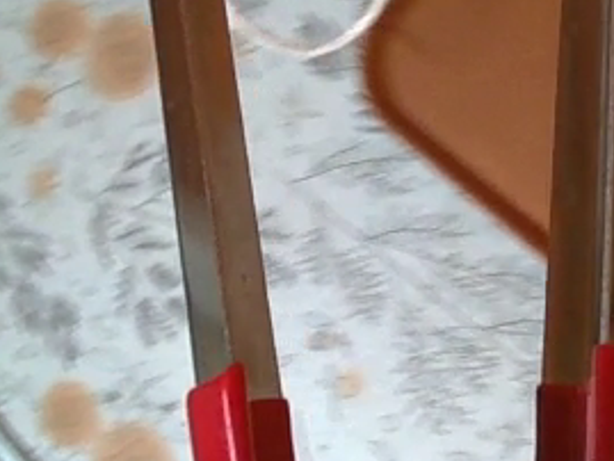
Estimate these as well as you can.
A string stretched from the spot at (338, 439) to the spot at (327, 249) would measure 7cm.
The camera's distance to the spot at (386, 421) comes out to 34cm.
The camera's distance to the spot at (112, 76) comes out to 41cm.
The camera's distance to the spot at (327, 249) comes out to 36cm.
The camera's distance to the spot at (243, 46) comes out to 38cm.
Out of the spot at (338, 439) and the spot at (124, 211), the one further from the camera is the spot at (124, 211).
